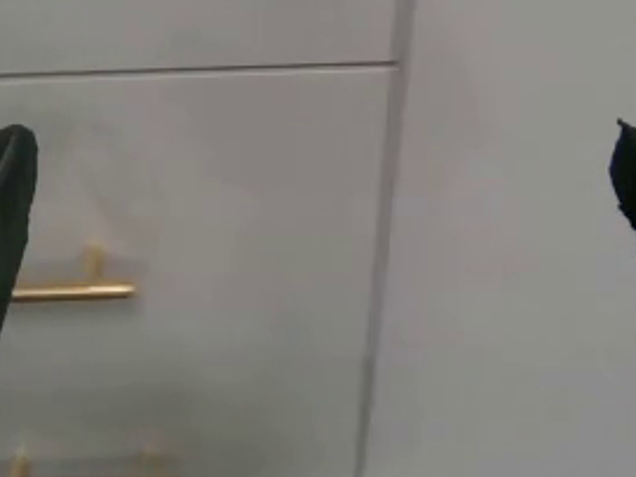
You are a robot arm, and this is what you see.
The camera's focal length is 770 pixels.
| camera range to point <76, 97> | 32.2cm. |
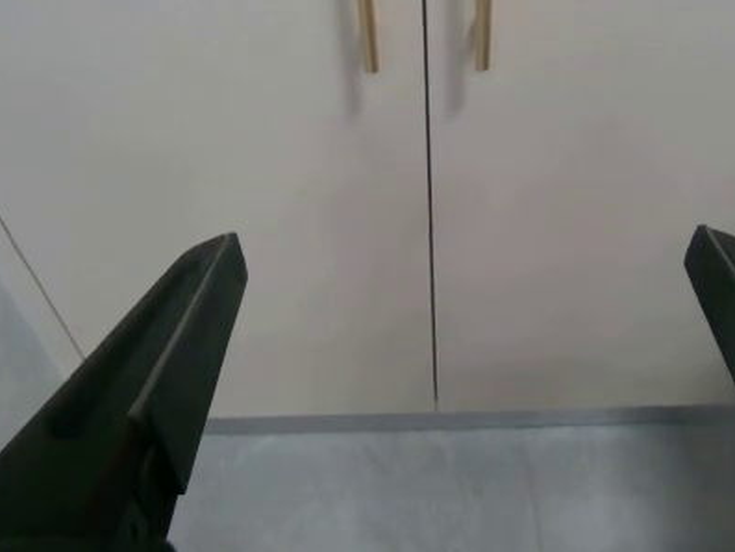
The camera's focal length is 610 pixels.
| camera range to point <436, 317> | 64.4cm. |
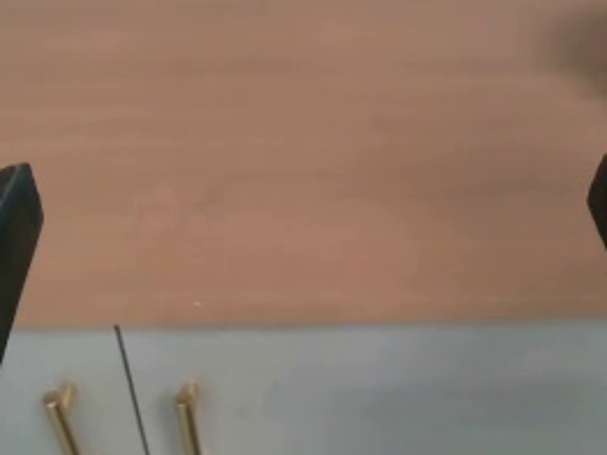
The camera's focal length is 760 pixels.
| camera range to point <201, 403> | 46.2cm. |
